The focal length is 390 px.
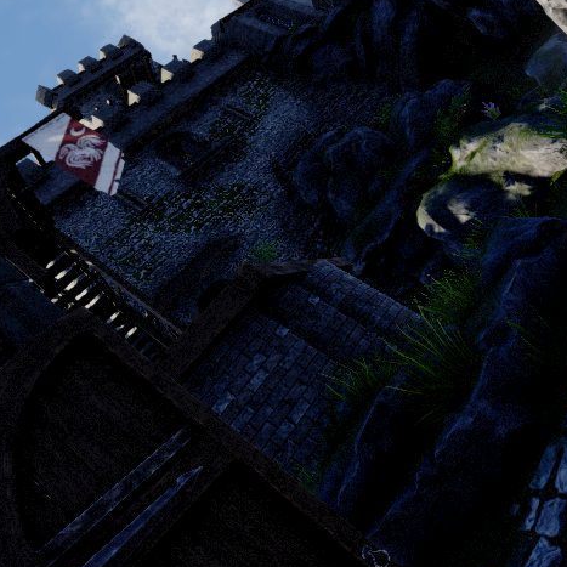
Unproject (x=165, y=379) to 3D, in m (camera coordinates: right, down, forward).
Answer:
(-0.78, 0.64, 2.49)

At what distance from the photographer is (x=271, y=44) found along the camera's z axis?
27.5 meters

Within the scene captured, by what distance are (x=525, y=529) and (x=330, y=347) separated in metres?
3.75

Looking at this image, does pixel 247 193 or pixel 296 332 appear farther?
pixel 247 193

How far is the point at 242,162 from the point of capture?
75.7ft

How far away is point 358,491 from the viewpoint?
133 inches

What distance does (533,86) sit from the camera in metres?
14.0

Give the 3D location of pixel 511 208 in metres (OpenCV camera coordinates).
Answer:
(5.69, -1.85, 10.10)

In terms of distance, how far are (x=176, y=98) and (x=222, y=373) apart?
80.8ft

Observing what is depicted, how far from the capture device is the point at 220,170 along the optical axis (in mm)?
22490

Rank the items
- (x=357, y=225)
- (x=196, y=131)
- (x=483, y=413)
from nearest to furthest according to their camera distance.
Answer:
(x=483, y=413) < (x=357, y=225) < (x=196, y=131)

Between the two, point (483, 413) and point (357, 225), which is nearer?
point (483, 413)

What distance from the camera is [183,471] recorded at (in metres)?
2.04

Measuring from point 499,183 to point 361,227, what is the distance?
5105mm

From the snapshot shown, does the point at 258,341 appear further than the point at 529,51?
No

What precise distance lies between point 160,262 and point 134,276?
1437mm

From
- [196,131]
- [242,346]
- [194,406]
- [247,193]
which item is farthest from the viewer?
[196,131]

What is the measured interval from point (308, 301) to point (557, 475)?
4369mm

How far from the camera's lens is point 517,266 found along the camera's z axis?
15.7ft

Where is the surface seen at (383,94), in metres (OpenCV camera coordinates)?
(6.11, -11.66, 25.15)

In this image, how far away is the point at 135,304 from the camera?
58.9ft

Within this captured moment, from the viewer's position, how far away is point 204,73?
1067 inches

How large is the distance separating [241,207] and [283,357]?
53.7 feet
